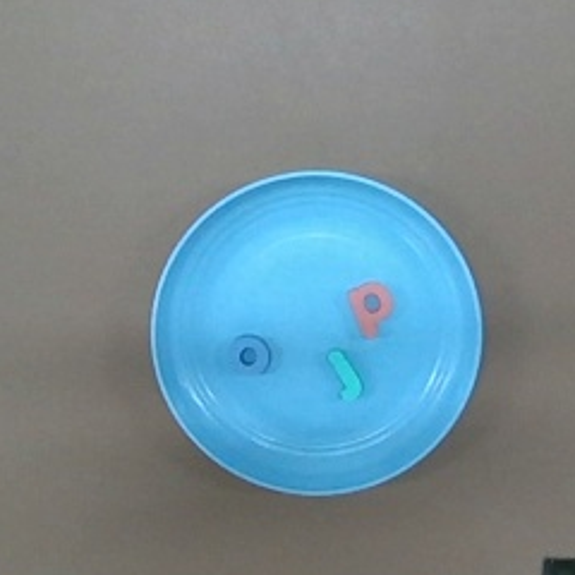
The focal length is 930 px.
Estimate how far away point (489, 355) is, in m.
0.58
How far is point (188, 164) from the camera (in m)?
0.57
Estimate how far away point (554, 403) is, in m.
0.58
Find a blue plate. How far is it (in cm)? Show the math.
Location: (317, 307)
Edges: (152, 334), (480, 334)
Apparent size = 480 - 152 = 328 px
Real size: about 19.7 cm
Depth = focal length * real size / apparent size = 930 * 19.7 / 328 = 55.9 cm
